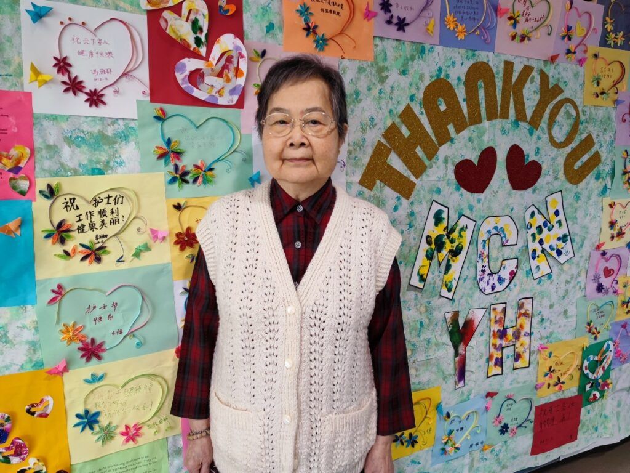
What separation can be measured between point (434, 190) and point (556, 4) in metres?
0.78

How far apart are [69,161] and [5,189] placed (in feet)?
0.45

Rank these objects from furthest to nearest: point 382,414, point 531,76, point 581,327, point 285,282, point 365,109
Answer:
point 581,327, point 531,76, point 365,109, point 382,414, point 285,282

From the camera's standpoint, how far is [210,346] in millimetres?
1024

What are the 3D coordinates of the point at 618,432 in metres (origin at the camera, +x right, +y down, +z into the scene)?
(1.38, 0.89, 1.98)

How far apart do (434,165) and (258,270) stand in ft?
2.47

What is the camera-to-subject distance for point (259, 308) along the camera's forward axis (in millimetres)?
890

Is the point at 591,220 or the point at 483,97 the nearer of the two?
the point at 483,97

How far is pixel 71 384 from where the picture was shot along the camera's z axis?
1.02 m

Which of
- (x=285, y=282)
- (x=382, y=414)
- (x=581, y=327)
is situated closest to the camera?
(x=285, y=282)

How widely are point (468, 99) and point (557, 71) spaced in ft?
1.36

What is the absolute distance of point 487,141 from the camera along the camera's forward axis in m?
1.46

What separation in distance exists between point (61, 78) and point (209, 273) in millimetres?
520

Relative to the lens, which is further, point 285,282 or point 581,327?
point 581,327

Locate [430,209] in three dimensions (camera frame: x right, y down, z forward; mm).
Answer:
(370, -88, 1402)

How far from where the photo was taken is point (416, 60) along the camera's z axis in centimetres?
131

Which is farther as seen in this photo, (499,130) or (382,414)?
(499,130)

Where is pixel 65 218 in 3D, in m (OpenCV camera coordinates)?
(-0.56, -0.04, 0.97)

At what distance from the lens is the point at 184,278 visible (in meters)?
1.12

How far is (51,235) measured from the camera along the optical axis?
3.17 ft

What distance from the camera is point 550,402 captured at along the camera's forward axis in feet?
5.79

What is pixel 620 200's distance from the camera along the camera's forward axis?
5.76 feet

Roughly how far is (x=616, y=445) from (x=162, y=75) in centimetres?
243
